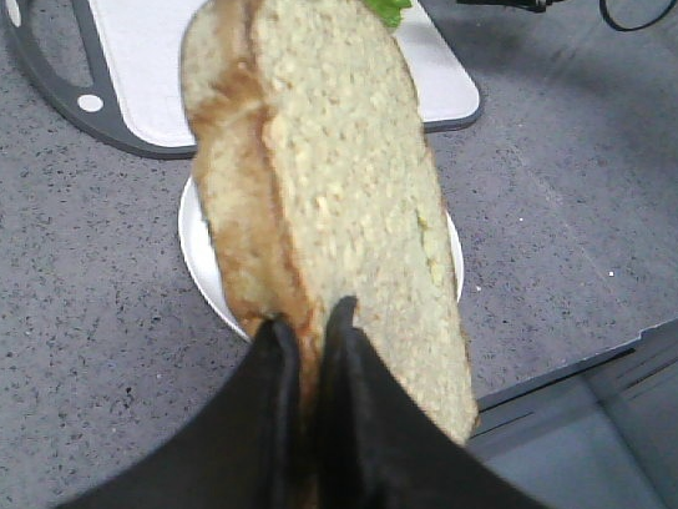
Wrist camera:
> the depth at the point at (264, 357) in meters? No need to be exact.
0.11 meters
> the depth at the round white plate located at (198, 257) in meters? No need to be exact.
0.36 meters
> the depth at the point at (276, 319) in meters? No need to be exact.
0.12 meters
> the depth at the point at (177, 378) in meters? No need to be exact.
0.32 meters
